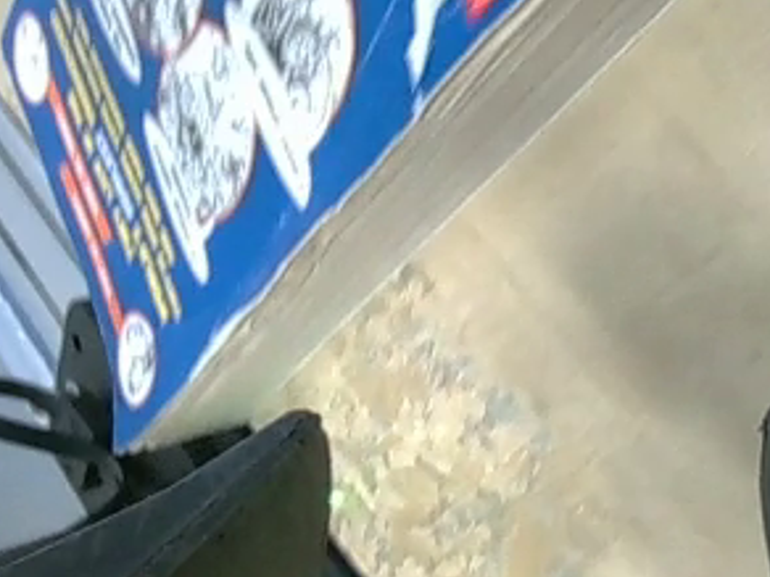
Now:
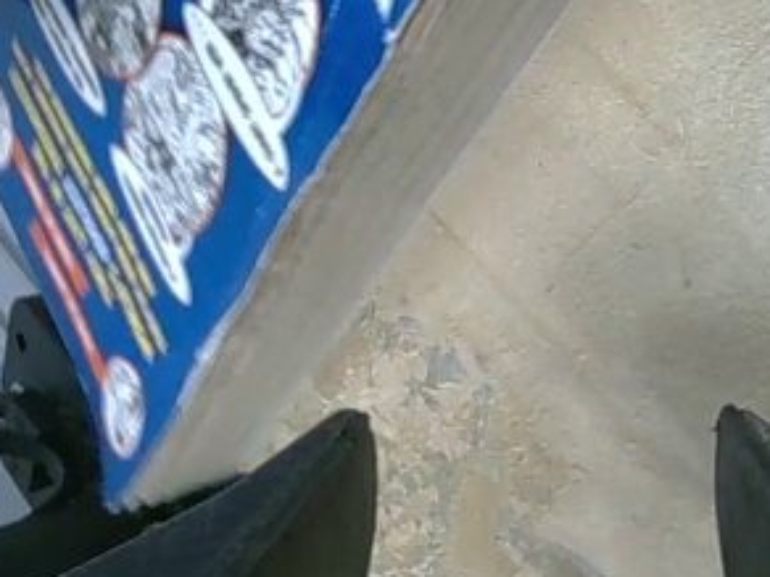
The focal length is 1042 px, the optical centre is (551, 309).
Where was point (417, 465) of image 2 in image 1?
[470, 501]
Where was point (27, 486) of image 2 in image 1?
[81, 485]
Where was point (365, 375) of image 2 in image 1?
[421, 409]
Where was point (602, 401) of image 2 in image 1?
[662, 461]
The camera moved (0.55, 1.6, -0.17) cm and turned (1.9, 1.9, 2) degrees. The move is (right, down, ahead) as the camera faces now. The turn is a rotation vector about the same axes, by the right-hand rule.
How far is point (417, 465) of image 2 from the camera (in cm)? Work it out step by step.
Same point in image 1: (470, 501)
Lens distortion: small
With the camera's turn undone = (470, 501) rotated by (-1.9, -1.9, -2) degrees = (442, 541)
Shift in y = 541 - 465 = 76 px
Pixels from centre = 541 - 309 = 232 px
Depth = (focal length · move down - pixels from centre · move ahead) / shift = (1042 · 1.6 - 232 · (-0.17)) / 76 = (1667.2 - (-39.44)) / 76 = 1706.64 / 76 = 22.5 cm
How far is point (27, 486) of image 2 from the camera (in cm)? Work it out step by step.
Same point in image 1: (81, 485)
Lens distortion: small
With the camera's turn undone = (81, 485) rotated by (-1.9, -1.9, -2) degrees = (43, 541)
Shift in y = 541 - 486 = 55 px
Pixels from centre = 541 - 309 = 232 px
Depth = (focal length · move down - pixels from centre · move ahead) / shift = (1042 · 1.6 - 232 · (-0.17)) / 55 = (1667.2 - (-39.44)) / 55 = 1706.64 / 55 = 31.0 cm
